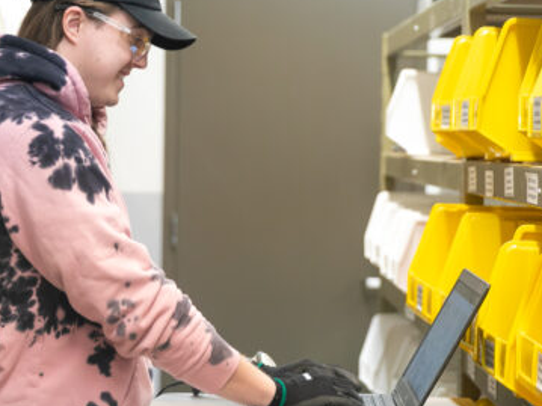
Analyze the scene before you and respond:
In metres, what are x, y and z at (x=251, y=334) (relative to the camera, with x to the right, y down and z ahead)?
(-0.10, 0.66, 5.48)

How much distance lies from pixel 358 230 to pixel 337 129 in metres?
0.52

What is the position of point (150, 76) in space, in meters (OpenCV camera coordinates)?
(-0.60, -0.64, 5.48)

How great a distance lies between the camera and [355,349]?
18.0ft

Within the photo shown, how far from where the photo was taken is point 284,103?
18.0ft

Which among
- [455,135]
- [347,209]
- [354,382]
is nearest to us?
[354,382]

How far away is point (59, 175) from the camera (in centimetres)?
204

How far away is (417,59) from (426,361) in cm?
336

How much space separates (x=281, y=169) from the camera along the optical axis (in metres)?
5.49

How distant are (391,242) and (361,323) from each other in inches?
66.6

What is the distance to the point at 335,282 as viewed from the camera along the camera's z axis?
547cm

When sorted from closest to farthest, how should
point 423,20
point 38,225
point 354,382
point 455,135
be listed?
point 38,225, point 354,382, point 455,135, point 423,20

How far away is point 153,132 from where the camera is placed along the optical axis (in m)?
5.51

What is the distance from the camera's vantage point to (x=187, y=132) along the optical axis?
5507 mm

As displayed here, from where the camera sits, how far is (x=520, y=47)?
2584mm

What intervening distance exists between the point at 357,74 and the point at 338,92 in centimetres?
13

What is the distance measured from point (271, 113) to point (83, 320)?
3.44m

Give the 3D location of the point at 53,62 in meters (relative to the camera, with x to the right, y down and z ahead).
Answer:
(-0.43, -0.28, 2.17)

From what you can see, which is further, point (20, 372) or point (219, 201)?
point (219, 201)

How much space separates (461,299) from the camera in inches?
91.5

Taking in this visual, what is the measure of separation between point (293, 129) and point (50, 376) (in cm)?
347

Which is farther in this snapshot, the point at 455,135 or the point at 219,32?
the point at 219,32

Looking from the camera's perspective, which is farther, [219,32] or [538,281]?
[219,32]
